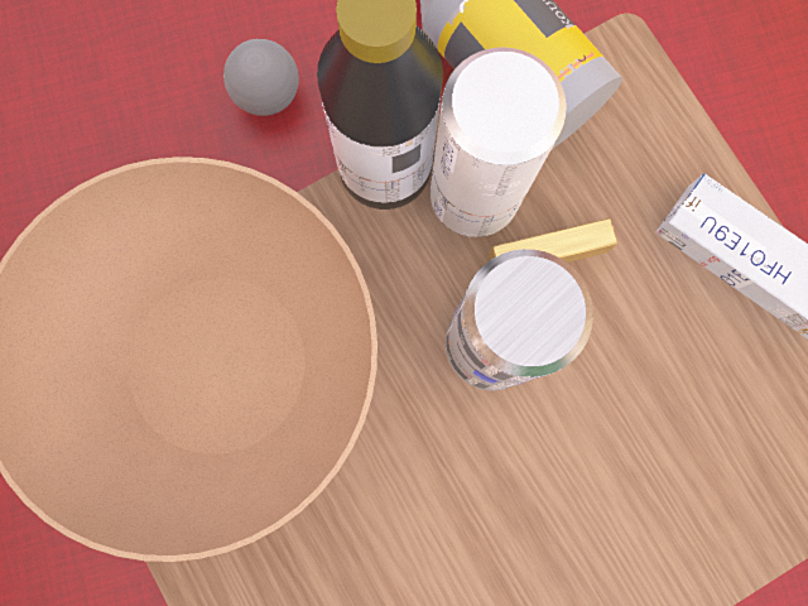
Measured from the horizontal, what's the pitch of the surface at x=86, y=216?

78 deg.

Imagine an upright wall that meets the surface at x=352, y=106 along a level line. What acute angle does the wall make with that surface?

23 deg.

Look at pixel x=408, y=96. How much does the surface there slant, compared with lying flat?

67 deg.

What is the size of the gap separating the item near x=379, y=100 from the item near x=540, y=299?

70 mm.

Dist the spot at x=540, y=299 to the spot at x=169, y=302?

228 mm.

